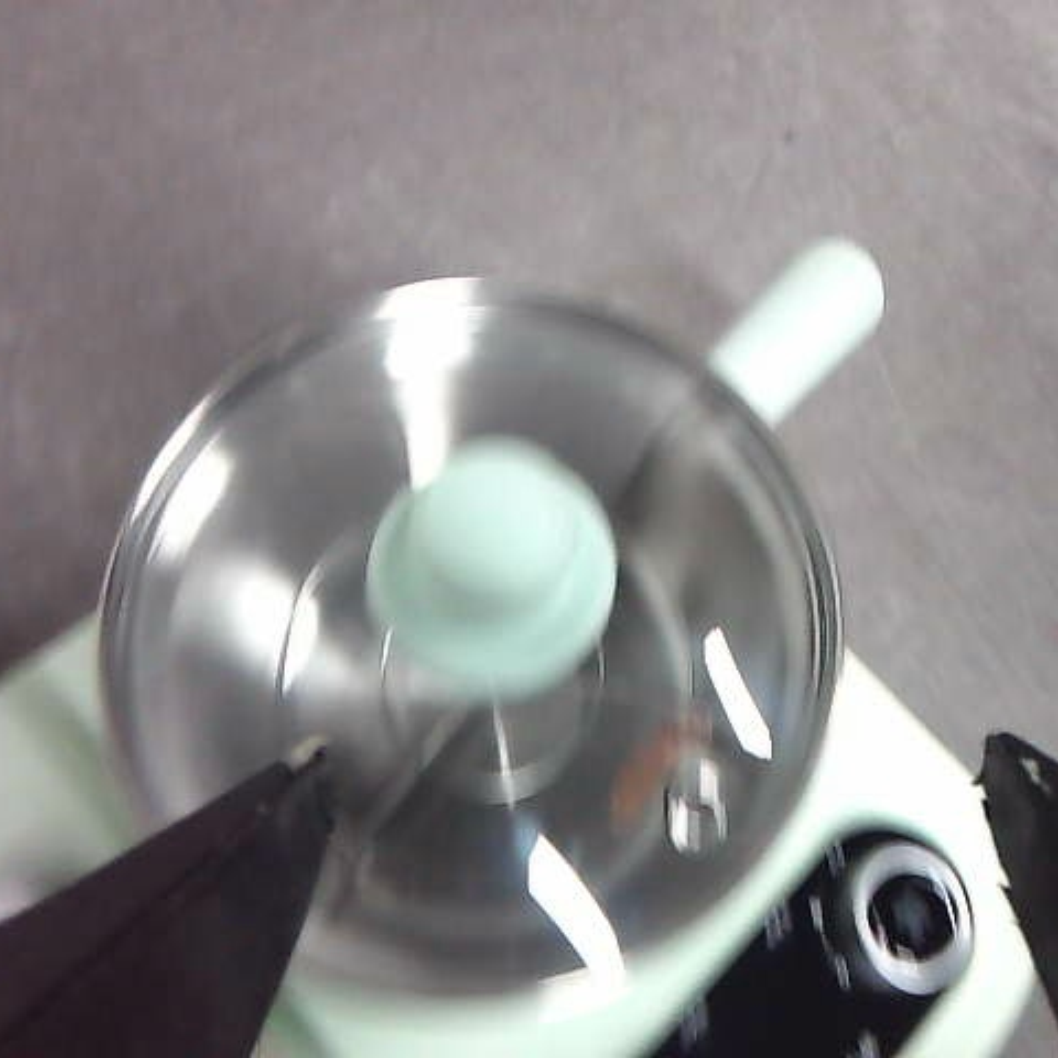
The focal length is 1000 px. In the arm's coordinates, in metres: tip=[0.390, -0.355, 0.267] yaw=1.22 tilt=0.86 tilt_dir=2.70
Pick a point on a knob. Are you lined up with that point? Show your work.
Knob: at (492, 563)
Where the gripper would land if lowered vertically: (618, 899)
Offset right in the picture ≈ -0.027 m
Offset up in the picture ≈ 0.049 m
Picture right, in the arm's axes = (cos(yaw), sin(yaw)) = (cos(1.22), sin(1.22)) = (0.344, 0.939)
Picture up, in the arm's axes = (-sin(yaw), cos(yaw)) = (-0.939, 0.344)
Move = offset right × picture right + offset up × picture up = -0.027 × (0.344, 0.939) + 0.049 × (-0.939, 0.344) = (-0.055, -0.008) m
Target = tip + move = (0.390, -0.355) + (-0.055, -0.008) = (0.335, -0.363) m
Distance to move = √((-0.055)² + (-0.008)²) = 0.056 m
Lined up (within 0.02 m)? 0.056 ≥ 0.02, so no
